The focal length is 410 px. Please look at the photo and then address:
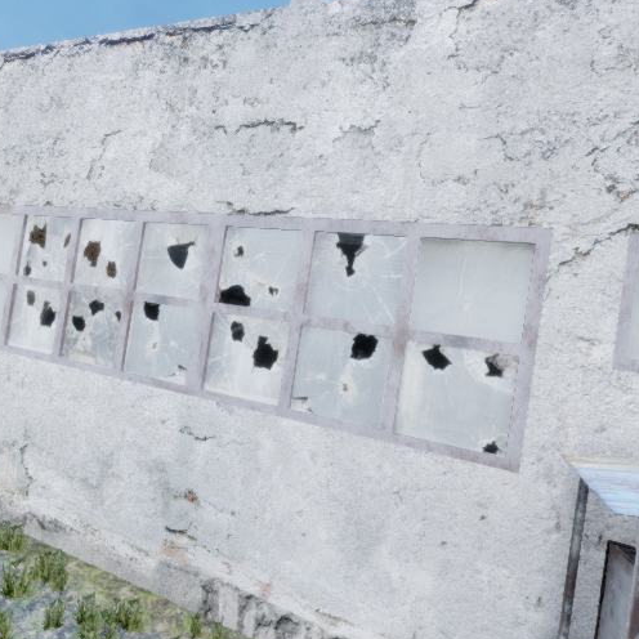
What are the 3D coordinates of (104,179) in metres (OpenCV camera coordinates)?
(-3.32, -2.16, 6.33)

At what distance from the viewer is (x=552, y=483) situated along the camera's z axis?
4057mm

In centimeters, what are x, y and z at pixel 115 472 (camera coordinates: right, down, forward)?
(-294, 220, 585)

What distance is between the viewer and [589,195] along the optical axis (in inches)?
163

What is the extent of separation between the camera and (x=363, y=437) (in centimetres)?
470

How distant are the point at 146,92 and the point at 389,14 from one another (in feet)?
12.0

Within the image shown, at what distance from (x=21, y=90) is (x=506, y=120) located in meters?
7.92

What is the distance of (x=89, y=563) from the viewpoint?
588 cm

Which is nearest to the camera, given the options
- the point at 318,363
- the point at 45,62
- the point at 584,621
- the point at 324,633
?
the point at 584,621

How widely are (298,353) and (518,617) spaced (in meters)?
3.52

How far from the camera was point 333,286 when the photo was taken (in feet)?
79.4

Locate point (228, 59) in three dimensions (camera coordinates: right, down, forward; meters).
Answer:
(-1.26, -3.59, 5.72)

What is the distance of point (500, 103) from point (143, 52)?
5239 millimetres

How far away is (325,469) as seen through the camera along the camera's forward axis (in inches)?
190

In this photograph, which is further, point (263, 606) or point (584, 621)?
point (263, 606)

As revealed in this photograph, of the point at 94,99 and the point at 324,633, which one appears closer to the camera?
the point at 324,633

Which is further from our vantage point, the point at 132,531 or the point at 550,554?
the point at 132,531

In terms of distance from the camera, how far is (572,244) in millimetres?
4159

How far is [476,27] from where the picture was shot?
463 cm

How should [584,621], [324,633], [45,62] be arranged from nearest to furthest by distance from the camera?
[584,621]
[324,633]
[45,62]

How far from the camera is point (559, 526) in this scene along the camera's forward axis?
13.2 ft

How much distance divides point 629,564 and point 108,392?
6326 millimetres

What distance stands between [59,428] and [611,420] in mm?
7187
